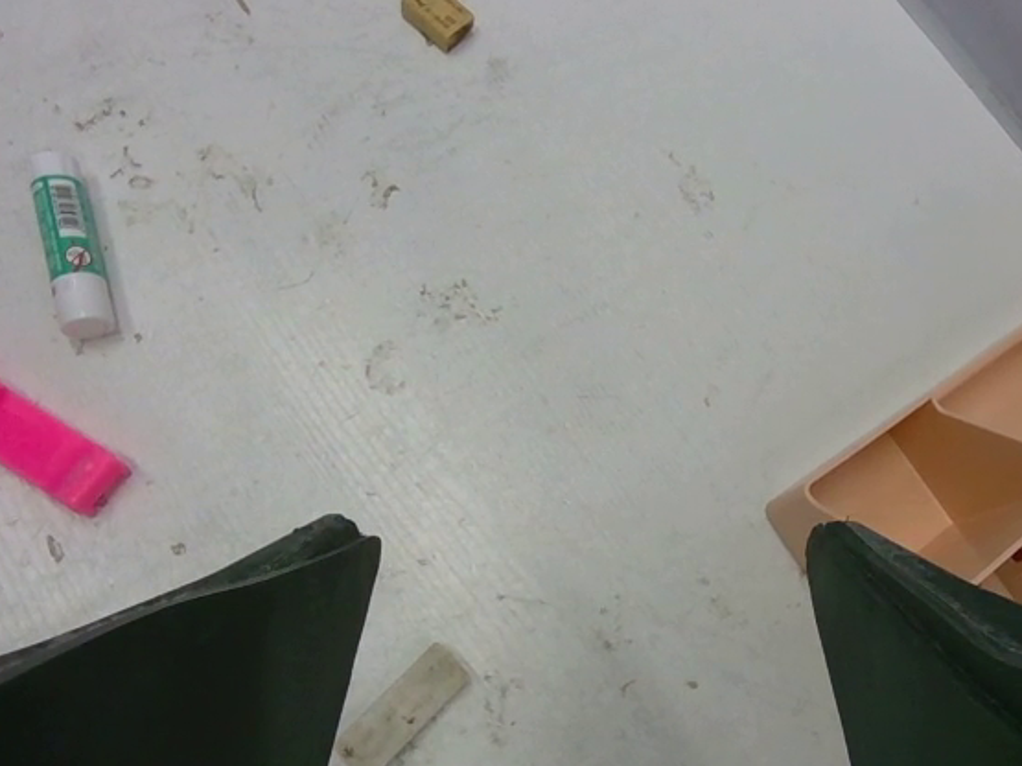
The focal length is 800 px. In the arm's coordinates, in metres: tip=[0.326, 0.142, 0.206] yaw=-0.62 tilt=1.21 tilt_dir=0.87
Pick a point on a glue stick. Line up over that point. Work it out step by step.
Glue stick: pixel (70, 238)
Where the gripper would land: (492, 637)
Offset right in the image ≈ -0.183 m
Offset up in the image ≈ 0.155 m
Image right, in the arm's axes = (cos(yaw), sin(yaw)) = (cos(-0.62), sin(-0.62)) = (0.814, -0.581)
Image up, in the arm's axes = (-sin(yaw), cos(yaw)) = (0.581, 0.814)
Move = offset right · image right + offset up · image up = -0.183 · (0.814, -0.581) + 0.155 · (0.581, 0.814) = (-0.059, 0.232) m
Goal = tip + move = (0.326, 0.142) + (-0.059, 0.232) = (0.267, 0.374) m
Length of the move = √((-0.059)² + 0.232²) = 0.239 m
Already lined up (within 0.02 m)? 0.239 ≥ 0.02, so no
